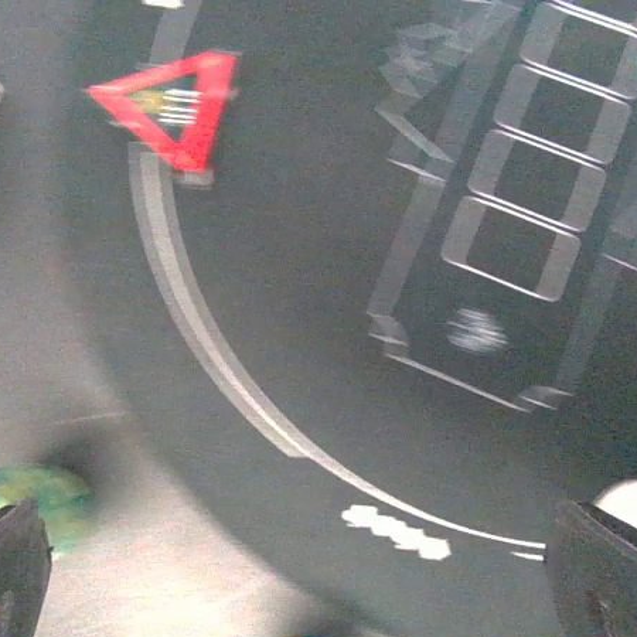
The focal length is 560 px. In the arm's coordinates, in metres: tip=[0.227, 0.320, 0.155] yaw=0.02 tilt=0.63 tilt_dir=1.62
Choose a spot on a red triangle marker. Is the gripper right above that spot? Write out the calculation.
Red triangle marker: pixel (213, 70)
Where the gripper would land: (304, 478)
Error right in the picture: about -0.041 m
Error up in the picture: about 0.190 m
Picture right, in the arm's axes = (cos(yaw), sin(yaw)) = (cos(0.02), sin(0.02)) = (1.000, 0.020)
Picture up, in the arm's axes = (-sin(yaw), cos(yaw)) = (-0.020, 1.000)
Move = error right * picture right + error up * picture up = -0.041 * (1.000, 0.020) + 0.190 * (-0.020, 1.000) = (-0.045, 0.189) m
Target = tip + move = (0.227, 0.320) + (-0.045, 0.189) = (0.182, 0.509) m
Length of the move = sqrt((-0.045)^2 + 0.189^2) = 0.194 m
Lined up (within 0.02 m)? 0.194 >= 0.02, so no
